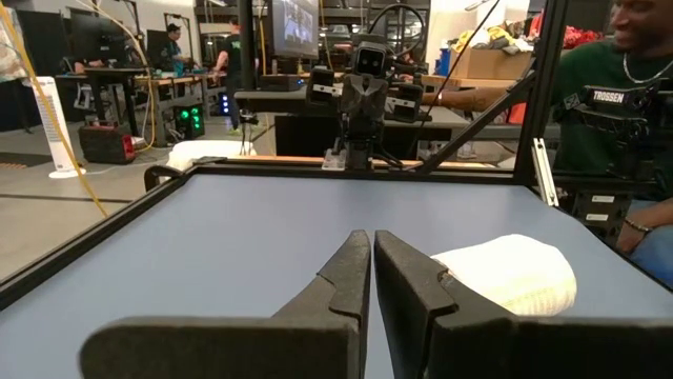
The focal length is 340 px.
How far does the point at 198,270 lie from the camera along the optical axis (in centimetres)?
42.6

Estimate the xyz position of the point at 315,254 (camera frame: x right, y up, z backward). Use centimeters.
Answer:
(-3.2, -8.2, -46.5)

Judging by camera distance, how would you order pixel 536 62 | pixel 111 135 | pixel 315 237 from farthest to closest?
pixel 111 135, pixel 536 62, pixel 315 237

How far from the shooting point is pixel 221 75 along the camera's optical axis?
4.990 meters

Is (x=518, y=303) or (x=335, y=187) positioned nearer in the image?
(x=518, y=303)

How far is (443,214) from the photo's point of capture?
0.595 m

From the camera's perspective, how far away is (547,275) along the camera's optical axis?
0.322 meters

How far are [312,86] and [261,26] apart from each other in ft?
2.403

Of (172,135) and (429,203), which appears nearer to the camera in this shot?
(429,203)

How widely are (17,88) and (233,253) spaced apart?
21.683 feet

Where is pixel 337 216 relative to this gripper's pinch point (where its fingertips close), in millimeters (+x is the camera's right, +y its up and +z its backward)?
(-14, -20, -471)

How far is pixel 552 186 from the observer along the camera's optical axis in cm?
67.2

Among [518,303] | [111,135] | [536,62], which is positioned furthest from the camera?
[111,135]

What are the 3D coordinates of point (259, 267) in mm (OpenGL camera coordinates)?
(-102, -94, -432)

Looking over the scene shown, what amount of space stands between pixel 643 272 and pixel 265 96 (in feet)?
3.436

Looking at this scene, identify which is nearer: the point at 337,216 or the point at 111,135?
the point at 337,216

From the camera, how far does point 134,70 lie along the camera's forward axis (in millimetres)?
3884

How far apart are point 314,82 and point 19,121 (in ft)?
21.518

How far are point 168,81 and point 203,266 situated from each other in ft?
14.977

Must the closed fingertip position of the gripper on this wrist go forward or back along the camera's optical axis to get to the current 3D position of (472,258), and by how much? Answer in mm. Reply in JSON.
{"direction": "forward", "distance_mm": 212}

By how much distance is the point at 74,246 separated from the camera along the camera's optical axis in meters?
0.444

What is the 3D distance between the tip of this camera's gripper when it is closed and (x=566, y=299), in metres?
0.310

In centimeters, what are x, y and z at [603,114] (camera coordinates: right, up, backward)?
(56.7, 17.1, -72.5)

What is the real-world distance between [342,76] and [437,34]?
9.033 feet

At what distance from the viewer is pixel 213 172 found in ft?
2.586

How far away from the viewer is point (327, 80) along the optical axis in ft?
1.894

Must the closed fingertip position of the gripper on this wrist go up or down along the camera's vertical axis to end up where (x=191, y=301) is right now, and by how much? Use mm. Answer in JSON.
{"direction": "down", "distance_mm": 99}
